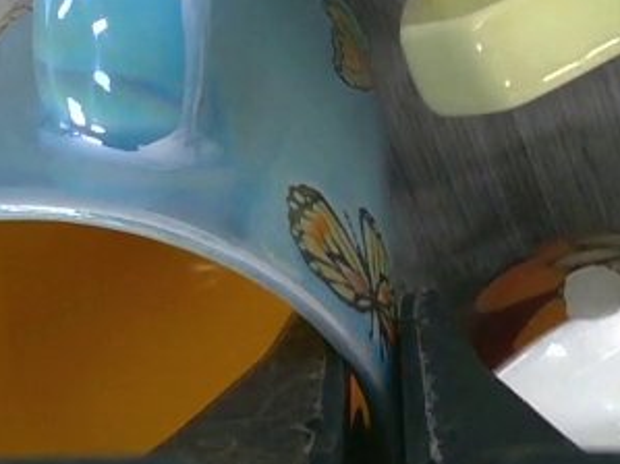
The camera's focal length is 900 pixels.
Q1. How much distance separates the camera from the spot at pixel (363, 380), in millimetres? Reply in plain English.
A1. Roughly 100 millimeters from the viewpoint.

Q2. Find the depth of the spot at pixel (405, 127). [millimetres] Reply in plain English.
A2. Close to 229 millimeters.

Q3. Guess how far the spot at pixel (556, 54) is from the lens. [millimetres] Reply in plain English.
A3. Roughly 124 millimeters from the viewpoint.

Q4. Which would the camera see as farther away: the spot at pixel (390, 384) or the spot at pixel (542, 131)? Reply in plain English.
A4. The spot at pixel (542, 131) is more distant.

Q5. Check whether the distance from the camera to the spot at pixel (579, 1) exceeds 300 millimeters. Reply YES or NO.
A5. NO

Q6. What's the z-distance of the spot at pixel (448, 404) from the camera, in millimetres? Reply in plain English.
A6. 90 millimeters from the camera.

